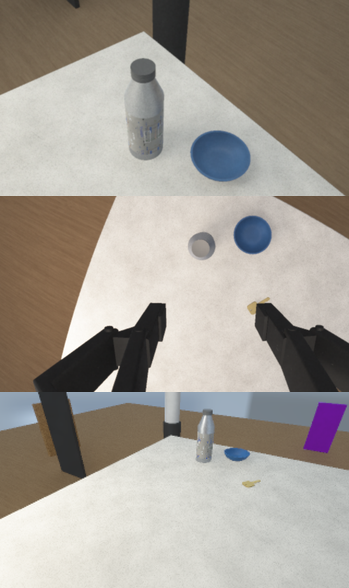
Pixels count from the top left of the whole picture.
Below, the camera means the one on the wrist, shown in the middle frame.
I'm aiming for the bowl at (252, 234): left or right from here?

Right.

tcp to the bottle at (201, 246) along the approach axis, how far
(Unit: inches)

10.8 in.

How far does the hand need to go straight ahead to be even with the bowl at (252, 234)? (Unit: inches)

16.7 in.

